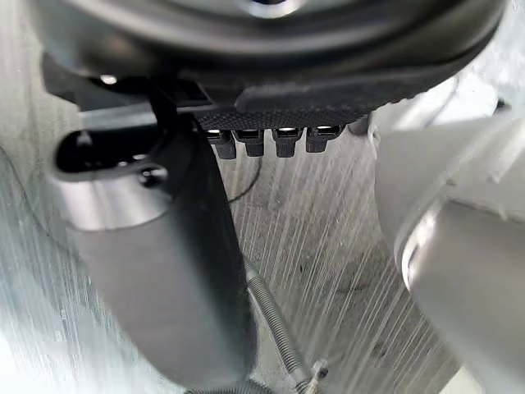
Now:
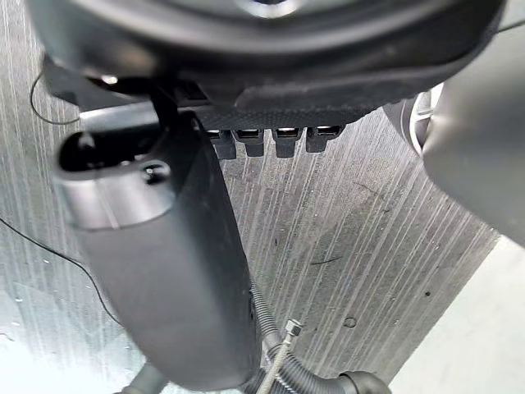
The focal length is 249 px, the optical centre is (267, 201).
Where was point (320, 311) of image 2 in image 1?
[347, 338]
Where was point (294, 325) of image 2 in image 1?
[322, 366]
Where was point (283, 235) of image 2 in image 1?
[308, 262]
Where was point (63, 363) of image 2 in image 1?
[101, 375]
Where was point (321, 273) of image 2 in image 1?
[348, 301]
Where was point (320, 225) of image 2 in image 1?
[346, 253]
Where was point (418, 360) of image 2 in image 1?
[452, 393]
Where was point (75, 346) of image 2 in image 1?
[113, 360]
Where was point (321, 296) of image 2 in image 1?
[349, 324]
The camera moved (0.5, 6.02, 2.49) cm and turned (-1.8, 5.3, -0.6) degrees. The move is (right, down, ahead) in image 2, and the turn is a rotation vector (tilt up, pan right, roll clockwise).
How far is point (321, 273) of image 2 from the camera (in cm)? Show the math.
Same point in image 1: (348, 301)
Lens distortion: small
Corrected for the turn = (348, 301) rotated by (1.8, -5.3, 0.6) degrees = (321, 290)
Parallax in y = 290 − 273 = 17 px
Pixels from centre = 290 − 201 = 89 px
Depth = (focal length × move down − pixels from centre × move ahead) / parallax = (249 × 6.02 − 89 × 2.49) / 17 = (1498.98 − 221.61) / 17 = 1277.37 / 17 = 75.1 cm
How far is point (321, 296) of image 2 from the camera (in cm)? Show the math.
Same point in image 1: (349, 324)
Lens distortion: small
Corrected for the turn = (349, 324) rotated by (1.8, -5.3, 0.6) degrees = (322, 312)
Parallax in y = 312 − 296 = 16 px
Pixels from centre = 312 − 201 = 111 px
Depth = (focal length × move down − pixels from centre × move ahead) / parallax = (249 × 6.02 − 111 × 2.49) / 16 = (1498.98 − 276.39) / 16 = 1222.59 / 16 = 76.4 cm
